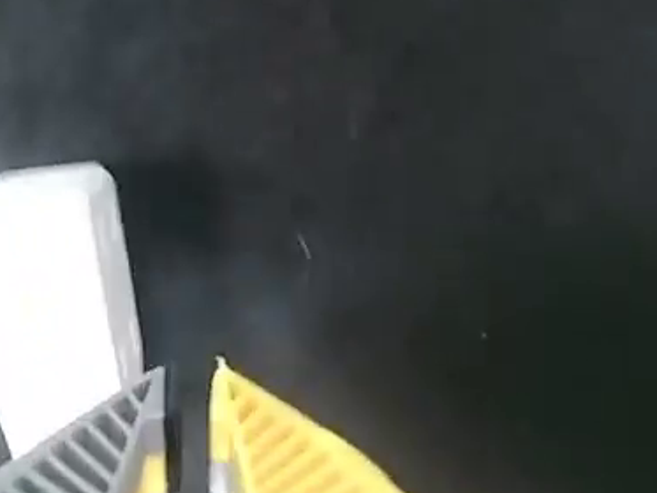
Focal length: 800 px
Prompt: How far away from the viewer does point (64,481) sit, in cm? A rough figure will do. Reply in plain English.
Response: In camera coordinates, point (64,481) has a depth of 9 cm.

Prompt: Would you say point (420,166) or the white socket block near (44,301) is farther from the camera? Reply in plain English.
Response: Comparing the white socket block near (44,301) and point (420,166), the more distant object is point (420,166).

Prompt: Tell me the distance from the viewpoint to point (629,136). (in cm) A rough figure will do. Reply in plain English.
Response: The camera depth at point (629,136) is 14 cm.

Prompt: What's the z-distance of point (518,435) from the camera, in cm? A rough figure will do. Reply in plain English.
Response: Relative to the camera, point (518,435) sits at a depth of 16 cm.

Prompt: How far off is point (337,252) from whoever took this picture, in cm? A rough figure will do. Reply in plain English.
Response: The camera depth at point (337,252) is 15 cm.

